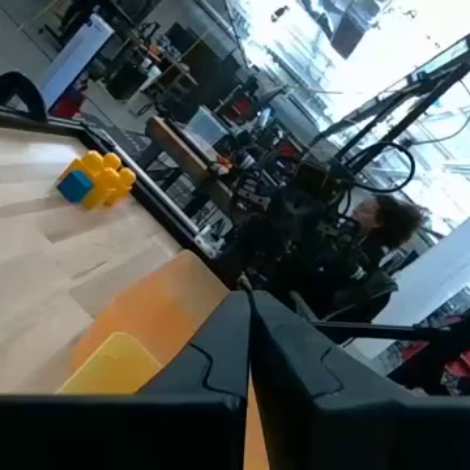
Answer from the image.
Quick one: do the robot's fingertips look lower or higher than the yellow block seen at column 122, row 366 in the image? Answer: higher
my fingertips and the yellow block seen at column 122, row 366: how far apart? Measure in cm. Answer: roughly 21.7 centimetres
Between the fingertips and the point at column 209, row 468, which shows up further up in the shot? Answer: the fingertips
